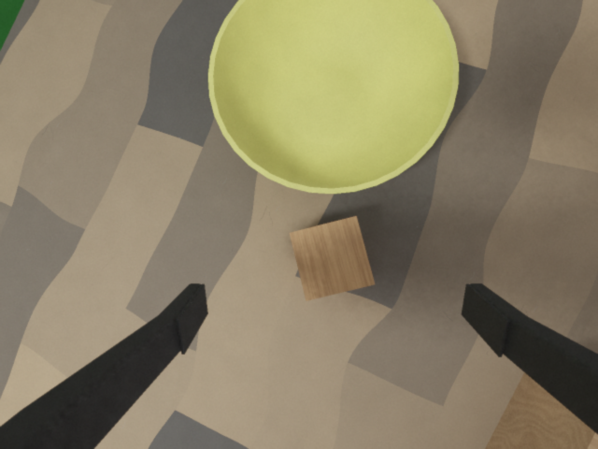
(1) Give me the range from the camera to the cube at (332, 258).
(1) 10 cm
(2) 39 cm
(3) 25 cm
(4) 16 cm
Solution: 4
(2) Please compute the straight-line distance between the bowl at (333, 88) and the cube at (332, 258).
(1) 7 cm
(2) 13 cm
Solution: 2
(3) What's the distance to the bowl at (333, 88) from the camera position?
(1) 82 cm
(2) 165 cm
(3) 20 cm
(4) 41 cm
Solution: 3
(4) How much distance separates the camera from the spot at pixel (322, 371)?
(1) 41 cm
(2) 19 cm
Solution: 2
